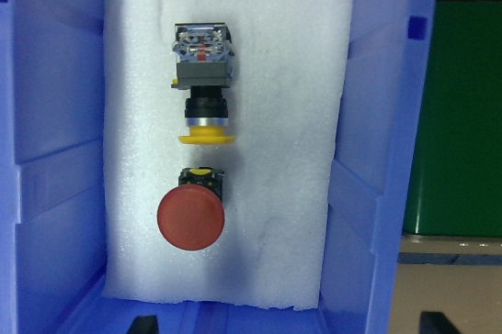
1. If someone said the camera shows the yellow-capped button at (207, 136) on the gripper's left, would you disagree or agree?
Agree
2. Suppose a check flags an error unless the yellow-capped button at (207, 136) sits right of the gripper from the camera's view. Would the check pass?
No
